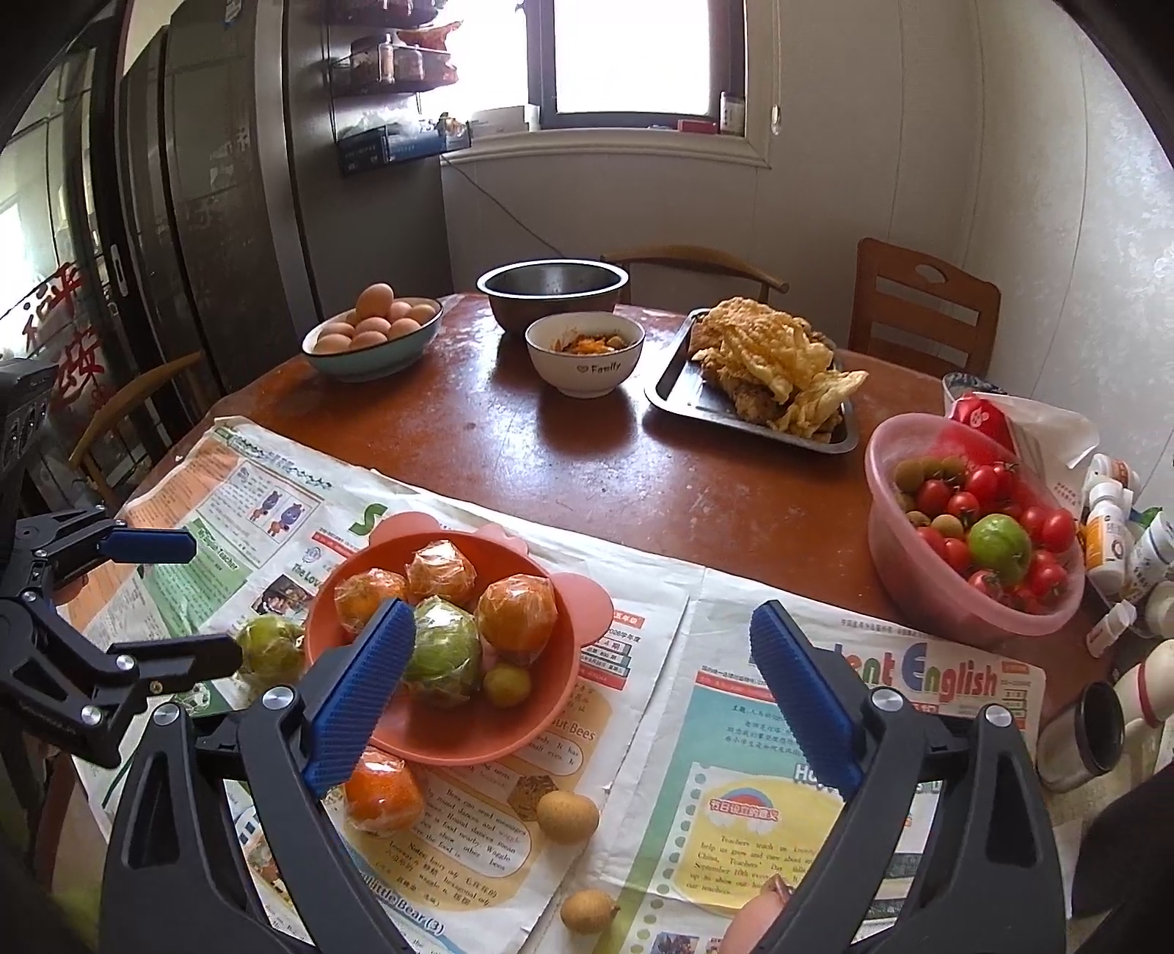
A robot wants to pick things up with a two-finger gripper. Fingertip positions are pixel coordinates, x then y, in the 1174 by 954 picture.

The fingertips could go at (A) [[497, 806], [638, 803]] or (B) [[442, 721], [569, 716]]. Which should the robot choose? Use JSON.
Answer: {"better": "A", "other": "misses"}

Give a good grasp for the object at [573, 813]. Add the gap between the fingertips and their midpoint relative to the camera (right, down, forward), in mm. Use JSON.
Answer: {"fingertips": [[519, 835], [618, 803]], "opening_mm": 48, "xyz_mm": [-6, 151, 161]}

